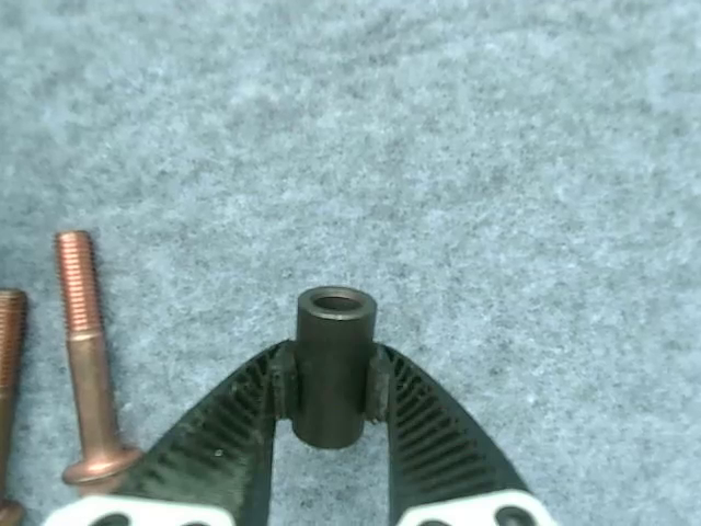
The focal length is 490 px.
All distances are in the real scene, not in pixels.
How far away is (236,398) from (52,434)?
8.1 cm

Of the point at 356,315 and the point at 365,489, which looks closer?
the point at 356,315

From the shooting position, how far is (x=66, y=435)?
0.477 feet

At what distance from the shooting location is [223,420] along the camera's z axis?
9.5 cm

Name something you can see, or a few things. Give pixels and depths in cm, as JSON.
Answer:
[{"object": "matte black cylindrical sleeve", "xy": [334, 350], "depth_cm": 11.0}]

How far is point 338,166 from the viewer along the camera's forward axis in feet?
0.452

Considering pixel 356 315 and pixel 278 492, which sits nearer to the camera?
pixel 356 315

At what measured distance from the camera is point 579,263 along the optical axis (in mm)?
140

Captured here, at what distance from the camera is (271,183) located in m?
0.138

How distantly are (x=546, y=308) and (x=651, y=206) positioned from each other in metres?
0.041

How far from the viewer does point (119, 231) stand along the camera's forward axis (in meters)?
0.140

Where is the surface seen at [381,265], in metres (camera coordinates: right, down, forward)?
(0.005, 0.001, 0.140)

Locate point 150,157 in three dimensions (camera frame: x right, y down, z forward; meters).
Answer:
(-0.059, -0.030, 0.138)

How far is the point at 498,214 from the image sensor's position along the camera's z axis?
0.456ft

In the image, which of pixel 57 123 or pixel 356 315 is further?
pixel 57 123

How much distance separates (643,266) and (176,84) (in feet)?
0.459

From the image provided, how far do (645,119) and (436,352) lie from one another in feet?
0.285

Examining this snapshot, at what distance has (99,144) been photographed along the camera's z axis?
0.452 ft
